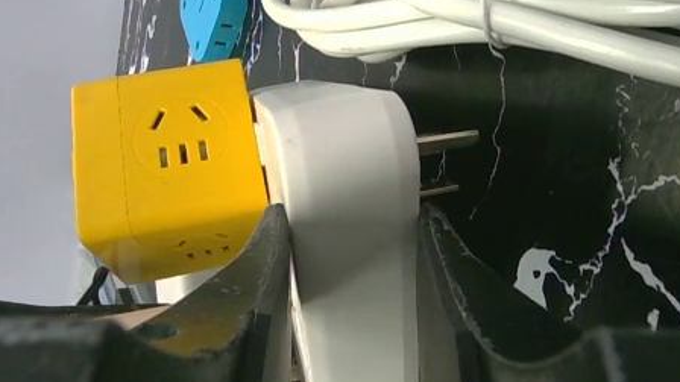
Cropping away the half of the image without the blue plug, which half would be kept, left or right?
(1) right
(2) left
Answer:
(2) left
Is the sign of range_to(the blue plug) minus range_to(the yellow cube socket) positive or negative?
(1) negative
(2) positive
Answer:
(2) positive
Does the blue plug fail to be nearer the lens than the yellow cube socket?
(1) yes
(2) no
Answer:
(1) yes
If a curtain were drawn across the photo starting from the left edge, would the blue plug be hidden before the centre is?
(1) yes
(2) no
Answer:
(1) yes
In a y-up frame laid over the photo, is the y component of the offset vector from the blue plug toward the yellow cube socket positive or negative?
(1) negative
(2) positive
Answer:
(1) negative
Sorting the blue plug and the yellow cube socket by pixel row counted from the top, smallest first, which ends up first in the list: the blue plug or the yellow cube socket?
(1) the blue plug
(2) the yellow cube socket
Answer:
(1) the blue plug
